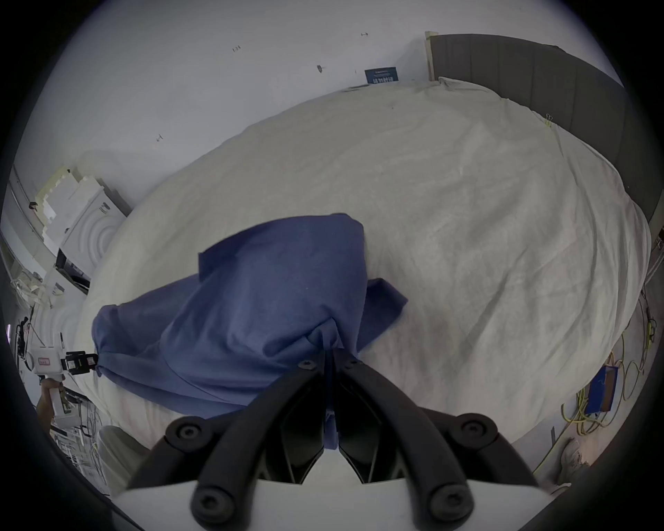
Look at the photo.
Let me know the depth of the surface at column 273, row 188. -> 291 millimetres
What is the distance between the surface at column 494, row 266 and the surface at column 306, row 203, measured point to point? -> 228 millimetres
From where this photo was taken, how far away is the surface at column 478, row 202? -> 182 millimetres
What's the camera depth reading for the surface at column 446, row 385? -> 107 millimetres
depth of the surface at column 443, row 239 -> 170 millimetres
Which of the surface at column 494, row 266 or the surface at column 306, row 203 is the shorter distance from the camera? -> The surface at column 494, row 266
What's the distance to the surface at column 453, row 316 from the camera position? -> 133 millimetres
